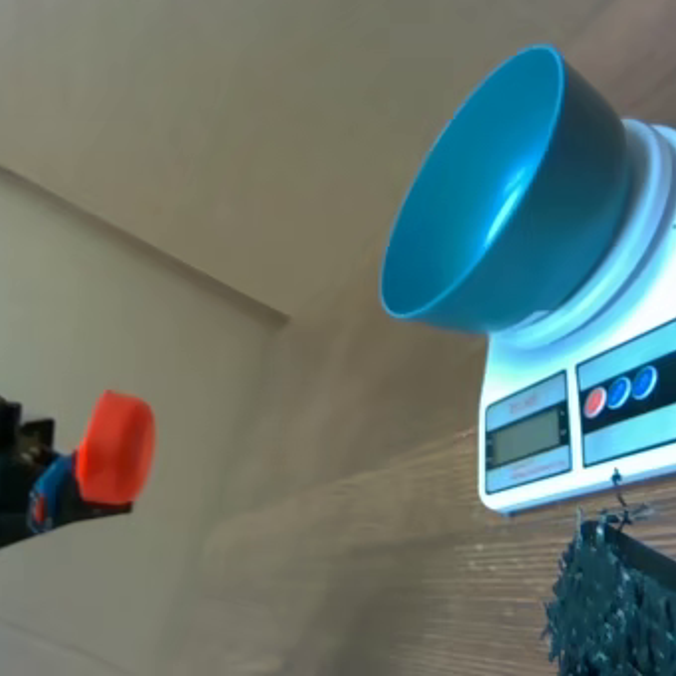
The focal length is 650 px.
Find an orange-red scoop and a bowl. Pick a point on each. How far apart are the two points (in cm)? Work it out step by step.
Orange-red scoop: pixel (114, 454), depth ≈ 35.0 cm
Bowl: pixel (507, 221), depth ≈ 29.1 cm
Gap across the image ≈ 22.4 cm
Depth gap = 35.0 - 29.1 = 5.9 cm
Total distance = sqrt(gap across the image^2 + depth gap^2) = sqrt(22.4^2 + 5.9^2) = 23.2 cm
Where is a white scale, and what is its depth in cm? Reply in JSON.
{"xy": [613, 396], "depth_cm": 30.3}
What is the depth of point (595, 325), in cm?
33.0
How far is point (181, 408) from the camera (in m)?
1.06
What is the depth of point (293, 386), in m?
0.92
